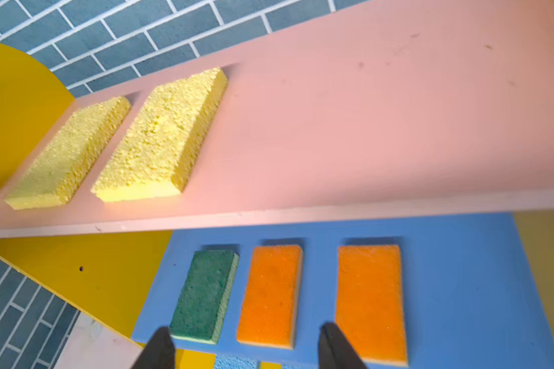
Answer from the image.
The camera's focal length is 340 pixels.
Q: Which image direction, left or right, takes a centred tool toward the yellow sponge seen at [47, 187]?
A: left
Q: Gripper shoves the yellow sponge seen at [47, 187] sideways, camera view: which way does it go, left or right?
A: left
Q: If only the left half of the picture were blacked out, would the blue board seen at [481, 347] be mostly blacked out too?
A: no
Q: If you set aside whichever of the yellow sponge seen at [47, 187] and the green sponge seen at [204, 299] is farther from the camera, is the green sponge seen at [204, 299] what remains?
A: no
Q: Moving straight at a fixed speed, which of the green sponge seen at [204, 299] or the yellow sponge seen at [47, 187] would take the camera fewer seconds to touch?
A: the yellow sponge
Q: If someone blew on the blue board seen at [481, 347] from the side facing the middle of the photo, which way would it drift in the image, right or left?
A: right
